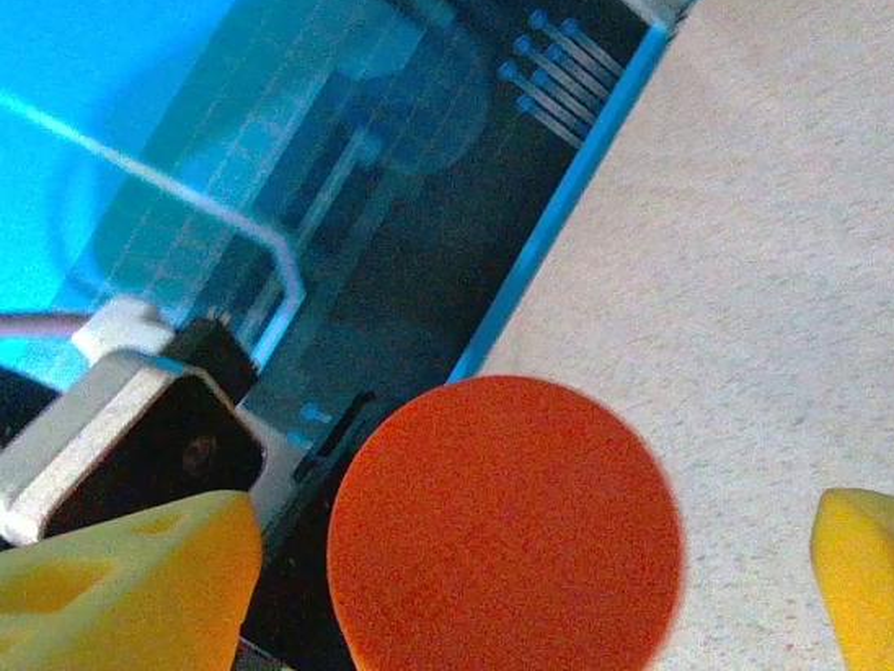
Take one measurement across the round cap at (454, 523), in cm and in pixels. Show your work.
Physical size ≈ 5.0 cm
Edge pixels: (330, 523), (679, 523)
Apparent size = 679 − 330 = 349 px
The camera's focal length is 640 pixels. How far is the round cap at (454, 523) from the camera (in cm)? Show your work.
Depth = focal length × physical size / apparent size = 640 × 5.0 / 349 = 9.2 cm
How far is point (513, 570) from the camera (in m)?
0.086
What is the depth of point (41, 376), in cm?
58.8
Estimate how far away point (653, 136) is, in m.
0.684
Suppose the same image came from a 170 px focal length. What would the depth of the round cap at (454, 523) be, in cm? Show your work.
Depth = focal length × physical size / apparent size = 170 × 5.0 / 349 = 2.4 cm
